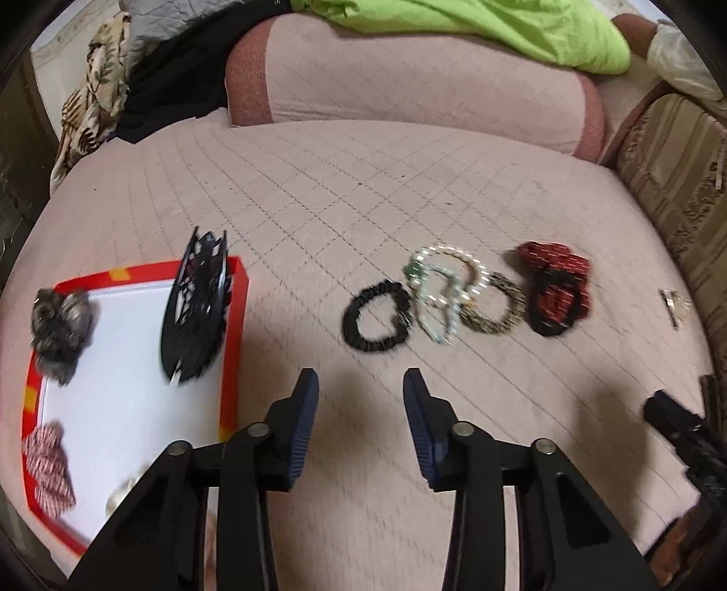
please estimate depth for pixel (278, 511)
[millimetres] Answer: 132 mm
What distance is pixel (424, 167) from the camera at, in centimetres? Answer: 30.3 cm
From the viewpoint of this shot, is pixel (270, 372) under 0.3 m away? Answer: Yes
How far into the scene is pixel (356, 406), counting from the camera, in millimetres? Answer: 172 mm
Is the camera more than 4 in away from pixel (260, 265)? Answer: Yes
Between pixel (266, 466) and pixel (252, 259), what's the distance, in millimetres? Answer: 192 mm
